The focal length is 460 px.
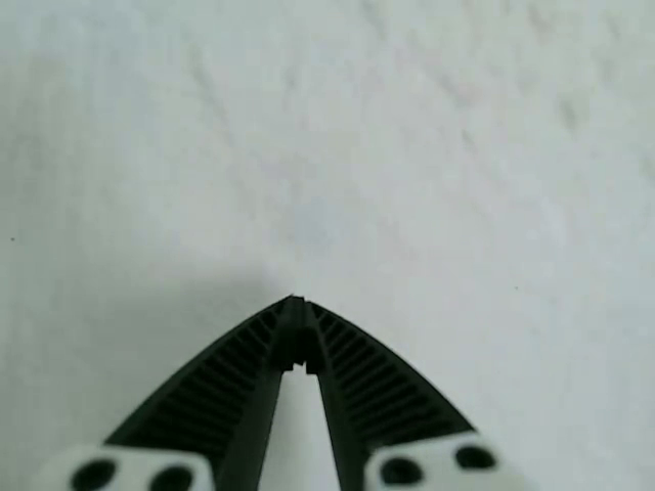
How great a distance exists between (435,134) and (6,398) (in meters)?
0.152

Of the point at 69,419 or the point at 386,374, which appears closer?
the point at 386,374

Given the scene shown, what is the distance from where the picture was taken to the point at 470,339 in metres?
0.135

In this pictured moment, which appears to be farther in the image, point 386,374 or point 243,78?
point 243,78

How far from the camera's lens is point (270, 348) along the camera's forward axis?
107 mm

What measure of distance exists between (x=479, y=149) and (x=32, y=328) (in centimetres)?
14.6

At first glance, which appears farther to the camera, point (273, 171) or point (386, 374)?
point (273, 171)

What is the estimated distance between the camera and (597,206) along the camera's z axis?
0.139 m

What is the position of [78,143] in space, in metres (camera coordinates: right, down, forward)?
(-0.079, -0.032, 0.147)

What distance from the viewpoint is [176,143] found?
0.146m

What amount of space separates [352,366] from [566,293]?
0.243ft

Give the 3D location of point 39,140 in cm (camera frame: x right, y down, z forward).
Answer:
(-9.2, -3.3, 14.8)

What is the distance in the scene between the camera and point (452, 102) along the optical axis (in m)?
0.145

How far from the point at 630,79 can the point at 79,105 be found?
0.175 m

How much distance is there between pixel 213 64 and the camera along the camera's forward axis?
0.490 feet

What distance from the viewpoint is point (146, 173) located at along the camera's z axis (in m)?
0.145

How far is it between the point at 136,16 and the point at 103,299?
0.303ft

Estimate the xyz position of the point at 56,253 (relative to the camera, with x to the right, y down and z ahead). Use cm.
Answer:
(-8.3, 0.2, 14.3)

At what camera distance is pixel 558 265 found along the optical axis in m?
0.137

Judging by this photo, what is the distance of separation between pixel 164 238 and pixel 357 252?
0.195 feet

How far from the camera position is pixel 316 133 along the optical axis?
5.71 inches
